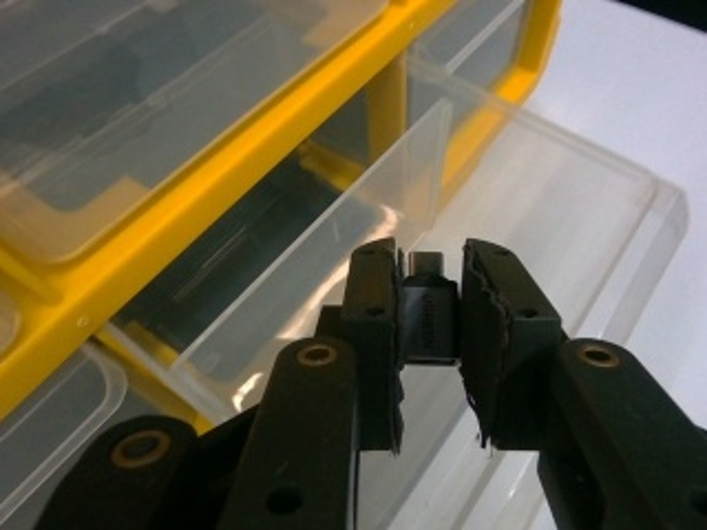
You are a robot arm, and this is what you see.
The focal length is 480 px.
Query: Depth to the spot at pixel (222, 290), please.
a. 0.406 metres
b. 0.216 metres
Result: b. 0.216 metres
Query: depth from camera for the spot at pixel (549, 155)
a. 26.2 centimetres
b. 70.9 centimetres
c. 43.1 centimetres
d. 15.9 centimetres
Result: a. 26.2 centimetres
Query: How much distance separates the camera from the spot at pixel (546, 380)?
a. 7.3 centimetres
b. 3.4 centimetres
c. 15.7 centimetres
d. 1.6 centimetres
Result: a. 7.3 centimetres
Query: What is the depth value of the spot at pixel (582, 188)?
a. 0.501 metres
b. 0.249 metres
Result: b. 0.249 metres
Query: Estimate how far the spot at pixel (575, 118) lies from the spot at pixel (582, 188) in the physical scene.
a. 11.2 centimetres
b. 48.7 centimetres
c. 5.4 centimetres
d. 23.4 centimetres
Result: c. 5.4 centimetres
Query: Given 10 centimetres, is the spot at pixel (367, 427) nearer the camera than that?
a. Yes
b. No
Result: a. Yes
